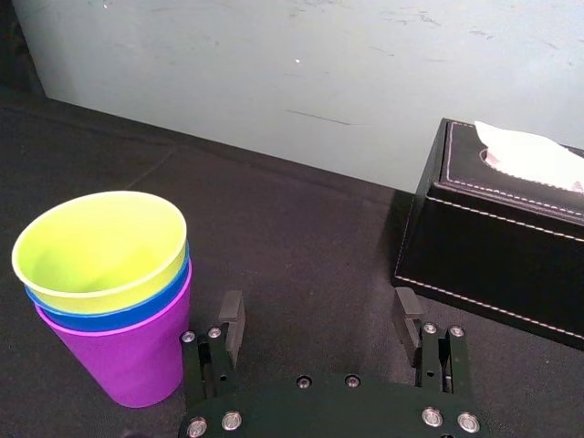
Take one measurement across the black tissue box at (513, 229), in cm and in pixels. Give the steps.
Physical size ≈ 9.9 cm
Edge pixels: (484, 315), (530, 182)
Size in pixels = sqrt((530 - 484)^2 + (315 - 182)^2) = 141 px
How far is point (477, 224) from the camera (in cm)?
22.3
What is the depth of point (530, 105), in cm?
52.2
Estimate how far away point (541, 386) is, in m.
0.23
